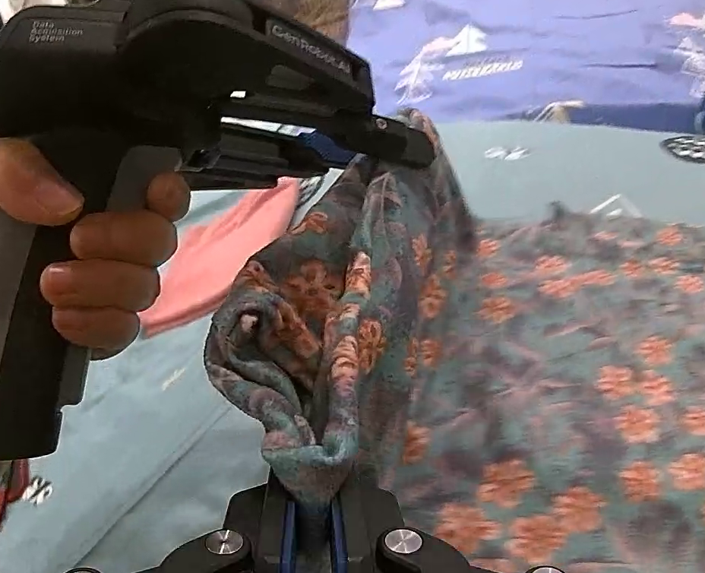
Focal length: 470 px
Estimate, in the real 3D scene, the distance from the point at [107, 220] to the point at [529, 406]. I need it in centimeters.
17.6 cm.
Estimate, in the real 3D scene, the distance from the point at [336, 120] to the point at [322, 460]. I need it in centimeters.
12.8 cm.
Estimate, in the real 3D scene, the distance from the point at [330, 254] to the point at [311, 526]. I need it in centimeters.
8.5 cm.
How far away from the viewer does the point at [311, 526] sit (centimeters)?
9.4 cm.
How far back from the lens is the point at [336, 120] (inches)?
6.8 in.
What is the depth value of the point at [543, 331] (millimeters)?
224 mm.
